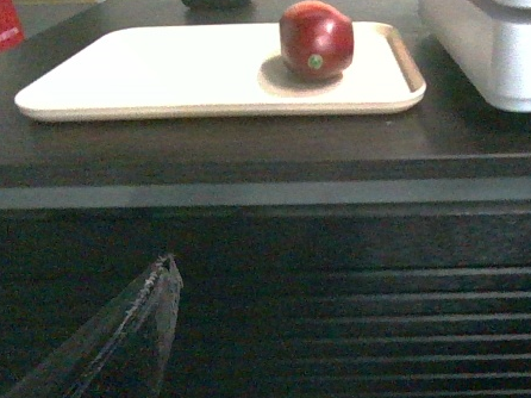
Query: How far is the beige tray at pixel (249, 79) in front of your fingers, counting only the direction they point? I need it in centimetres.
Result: roughly 31.8 cm
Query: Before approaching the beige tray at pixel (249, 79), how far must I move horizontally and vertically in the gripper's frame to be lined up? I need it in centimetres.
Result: left 7.7 cm and down 7.2 cm
